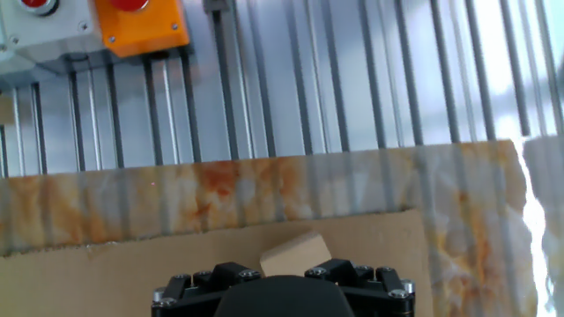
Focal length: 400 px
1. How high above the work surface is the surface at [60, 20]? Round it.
8 centimetres
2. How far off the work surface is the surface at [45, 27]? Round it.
8 centimetres
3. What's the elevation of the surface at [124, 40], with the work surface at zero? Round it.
6 centimetres
